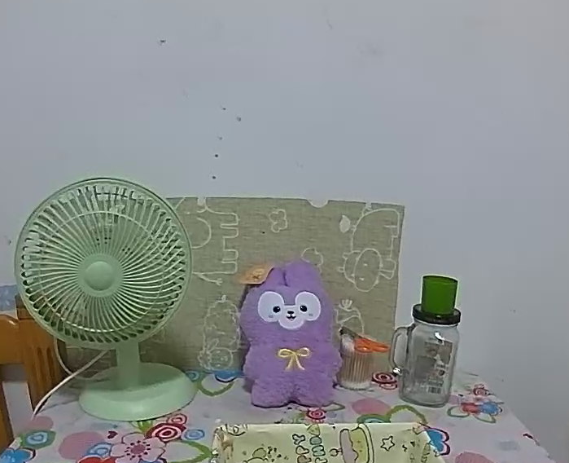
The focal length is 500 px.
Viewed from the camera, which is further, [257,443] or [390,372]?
[390,372]

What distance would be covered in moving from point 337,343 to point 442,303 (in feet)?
0.625

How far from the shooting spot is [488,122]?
0.788 metres

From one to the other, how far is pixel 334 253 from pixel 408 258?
0.121 meters

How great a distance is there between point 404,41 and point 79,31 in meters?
0.511

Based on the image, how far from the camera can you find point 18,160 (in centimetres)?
74.1

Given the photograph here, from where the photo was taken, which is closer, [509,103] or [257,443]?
[257,443]

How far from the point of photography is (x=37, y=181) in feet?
2.453

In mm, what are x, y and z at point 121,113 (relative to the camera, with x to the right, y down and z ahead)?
(-247, -196, 749)

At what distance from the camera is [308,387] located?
66.6cm

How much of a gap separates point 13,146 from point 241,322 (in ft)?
1.564

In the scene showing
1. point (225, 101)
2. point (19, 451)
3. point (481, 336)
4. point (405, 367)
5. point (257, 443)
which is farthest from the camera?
point (481, 336)

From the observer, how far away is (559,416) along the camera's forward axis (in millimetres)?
851

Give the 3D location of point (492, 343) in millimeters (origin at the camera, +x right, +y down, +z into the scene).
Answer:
(372, 181, 826)

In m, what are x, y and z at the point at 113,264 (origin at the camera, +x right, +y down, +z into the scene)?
(-0.192, 0.031, 0.545)

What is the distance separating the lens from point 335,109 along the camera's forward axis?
0.772 m

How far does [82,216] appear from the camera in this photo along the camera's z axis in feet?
1.772

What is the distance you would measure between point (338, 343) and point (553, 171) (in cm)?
49.5

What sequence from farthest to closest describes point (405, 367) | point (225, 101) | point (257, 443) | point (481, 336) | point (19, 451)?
point (481, 336)
point (225, 101)
point (405, 367)
point (19, 451)
point (257, 443)

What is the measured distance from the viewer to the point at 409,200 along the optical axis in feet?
2.603

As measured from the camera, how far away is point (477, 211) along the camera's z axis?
803mm

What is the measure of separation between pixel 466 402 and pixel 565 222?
38.7 centimetres
